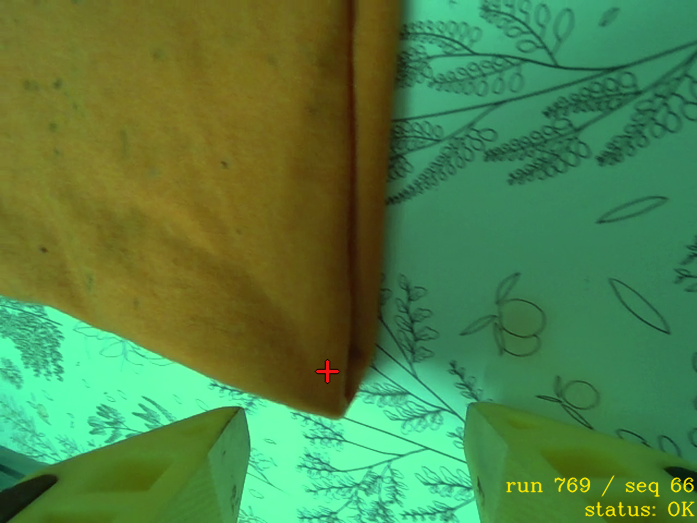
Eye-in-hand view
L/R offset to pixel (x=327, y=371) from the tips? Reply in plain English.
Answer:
Around 7 mm left.
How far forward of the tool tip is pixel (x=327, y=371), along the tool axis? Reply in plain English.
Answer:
17 mm more.
